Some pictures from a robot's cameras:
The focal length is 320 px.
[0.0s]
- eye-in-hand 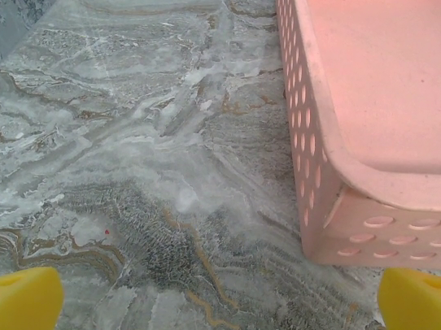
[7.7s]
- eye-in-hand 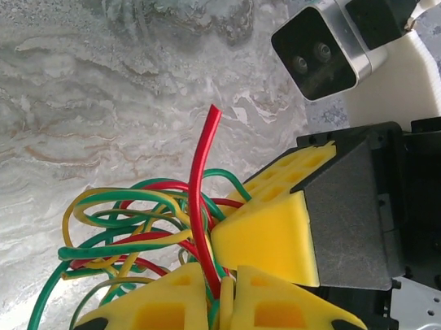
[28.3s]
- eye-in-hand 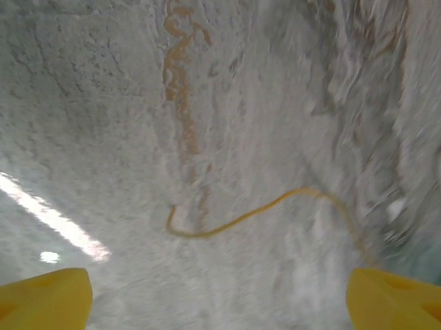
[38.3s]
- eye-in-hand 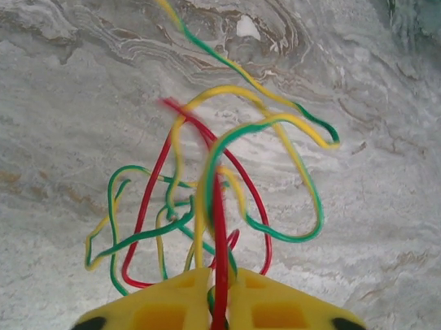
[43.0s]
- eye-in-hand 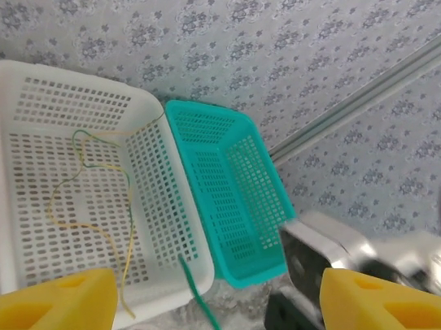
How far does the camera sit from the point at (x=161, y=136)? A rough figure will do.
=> 54cm
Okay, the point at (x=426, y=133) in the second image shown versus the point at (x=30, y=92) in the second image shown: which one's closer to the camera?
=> The point at (x=426, y=133) in the second image shown
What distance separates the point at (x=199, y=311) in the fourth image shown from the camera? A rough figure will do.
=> 7cm
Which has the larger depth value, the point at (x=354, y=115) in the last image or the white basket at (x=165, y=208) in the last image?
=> The point at (x=354, y=115) in the last image
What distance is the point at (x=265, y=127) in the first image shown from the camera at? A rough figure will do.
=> 21cm
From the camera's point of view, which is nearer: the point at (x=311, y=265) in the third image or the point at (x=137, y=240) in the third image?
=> The point at (x=137, y=240) in the third image
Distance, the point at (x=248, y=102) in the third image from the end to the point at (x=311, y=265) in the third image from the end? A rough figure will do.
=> 14cm
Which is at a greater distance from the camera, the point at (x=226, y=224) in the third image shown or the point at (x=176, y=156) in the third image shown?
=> The point at (x=226, y=224) in the third image shown
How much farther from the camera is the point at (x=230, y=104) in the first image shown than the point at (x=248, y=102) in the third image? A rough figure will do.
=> 7cm
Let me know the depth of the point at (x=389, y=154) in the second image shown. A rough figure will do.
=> 13cm
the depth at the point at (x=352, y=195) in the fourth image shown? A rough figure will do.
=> 28cm
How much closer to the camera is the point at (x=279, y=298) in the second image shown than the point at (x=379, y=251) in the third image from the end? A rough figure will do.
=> 20cm
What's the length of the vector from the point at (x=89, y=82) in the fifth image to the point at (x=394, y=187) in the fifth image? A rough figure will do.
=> 67cm
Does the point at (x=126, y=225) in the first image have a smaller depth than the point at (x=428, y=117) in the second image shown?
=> No
